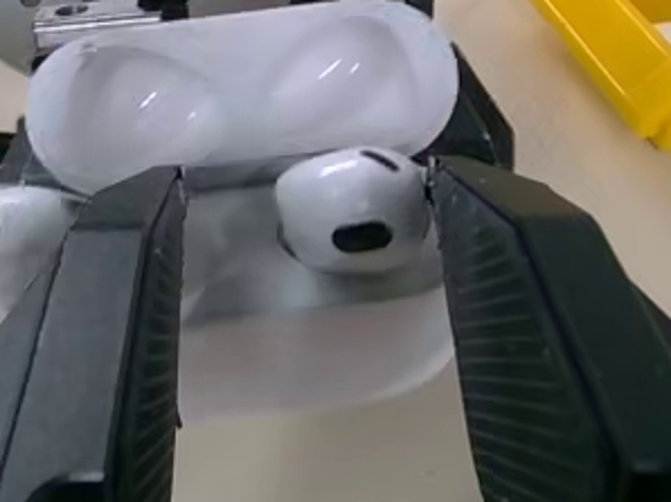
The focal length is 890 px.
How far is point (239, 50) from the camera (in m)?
0.122
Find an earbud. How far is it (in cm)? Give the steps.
Pixel: (350, 205)
Endpoints: (345, 149), (359, 274)
Size in the image = √((359 − 345)² + (274 − 149)²) = 126 px
Actual size ≈ 1.7 cm
Distance = focal length × actual size / size in the image = 890 × 1.7 / 126 = 12.0 cm
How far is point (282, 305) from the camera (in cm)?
12.0
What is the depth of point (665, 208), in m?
0.327
